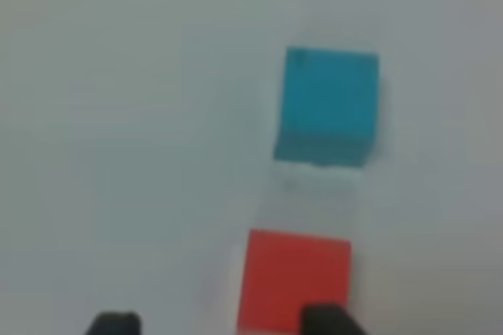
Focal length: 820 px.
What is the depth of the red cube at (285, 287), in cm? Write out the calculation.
Actual size ≈ 3.9 cm
Endpoints: (243, 283), (348, 295)
Size in pixels = sqrt((348 - 243)^2 + (295 - 283)^2) = 106 px
Distance = focal length * actual size / size in pixels = 820 * 3.9 / 106 = 30.2 cm
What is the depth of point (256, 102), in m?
0.379
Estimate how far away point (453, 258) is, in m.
0.349
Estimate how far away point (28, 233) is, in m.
0.354
